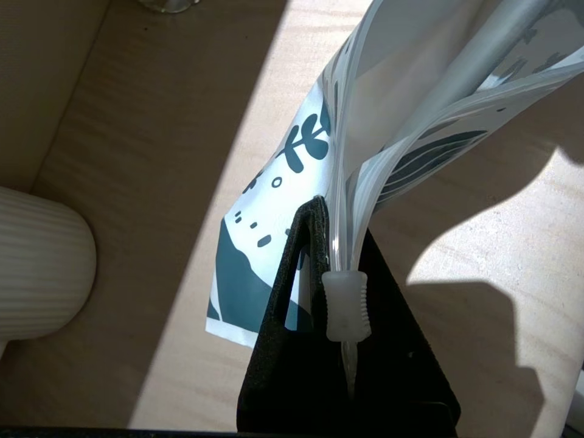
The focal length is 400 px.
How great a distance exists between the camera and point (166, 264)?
0.242 meters

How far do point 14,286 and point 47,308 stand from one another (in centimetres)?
2.8

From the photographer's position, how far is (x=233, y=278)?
4.95 inches

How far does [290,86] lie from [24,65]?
17.5 cm

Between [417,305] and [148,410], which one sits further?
[148,410]

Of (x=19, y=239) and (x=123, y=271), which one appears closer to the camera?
(x=19, y=239)

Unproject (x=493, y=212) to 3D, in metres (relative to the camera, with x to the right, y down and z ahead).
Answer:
(0.097, -0.003, 0.191)

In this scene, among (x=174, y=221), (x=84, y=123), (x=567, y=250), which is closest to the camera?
(x=567, y=250)

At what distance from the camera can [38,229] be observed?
0.726 feet

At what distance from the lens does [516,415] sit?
0.576 ft

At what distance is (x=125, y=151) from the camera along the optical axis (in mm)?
269

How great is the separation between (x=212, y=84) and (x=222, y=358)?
170 millimetres

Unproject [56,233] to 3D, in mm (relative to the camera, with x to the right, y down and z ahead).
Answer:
(-139, 9, 231)

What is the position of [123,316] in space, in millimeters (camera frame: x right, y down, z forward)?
(-106, 61, 245)

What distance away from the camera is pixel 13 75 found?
253mm

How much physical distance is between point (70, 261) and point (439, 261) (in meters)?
0.210

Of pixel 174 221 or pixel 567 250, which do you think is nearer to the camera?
pixel 567 250

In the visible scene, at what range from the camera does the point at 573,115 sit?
188mm

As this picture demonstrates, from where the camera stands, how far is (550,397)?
0.175m

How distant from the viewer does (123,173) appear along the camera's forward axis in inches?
10.47

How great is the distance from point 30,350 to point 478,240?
0.939 ft

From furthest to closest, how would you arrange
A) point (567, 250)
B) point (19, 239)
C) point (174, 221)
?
point (174, 221), point (19, 239), point (567, 250)

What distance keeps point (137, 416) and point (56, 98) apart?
22.4cm
